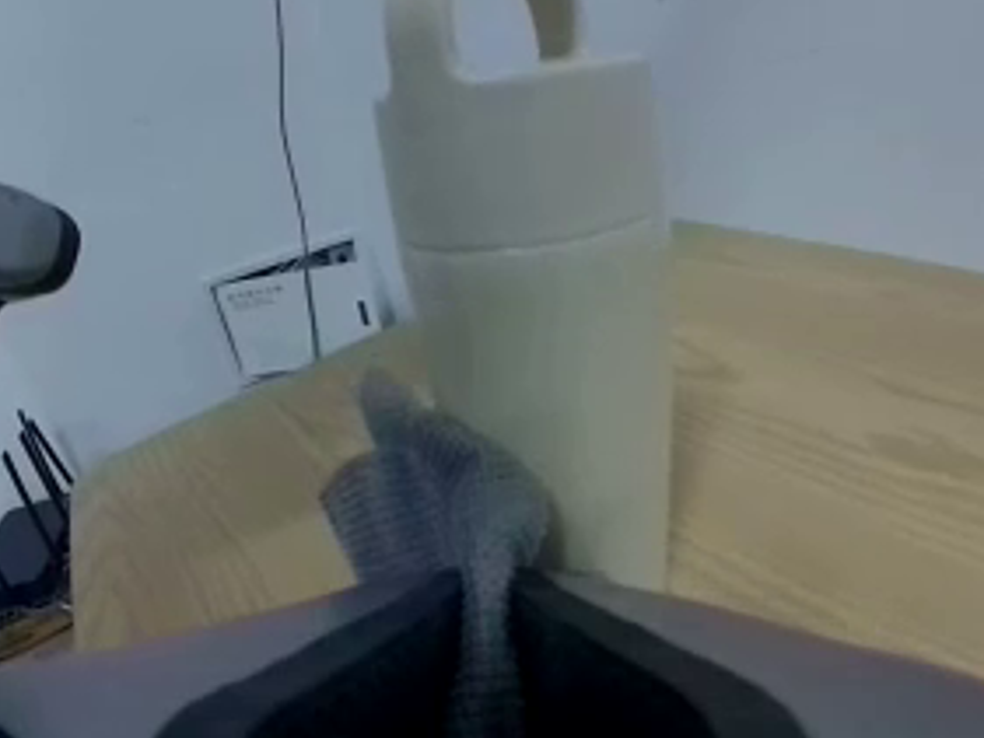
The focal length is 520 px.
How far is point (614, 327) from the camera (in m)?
0.10
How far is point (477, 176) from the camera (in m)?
0.09
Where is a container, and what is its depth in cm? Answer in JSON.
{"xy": [527, 313], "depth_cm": 9.6}
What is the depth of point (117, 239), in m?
0.78
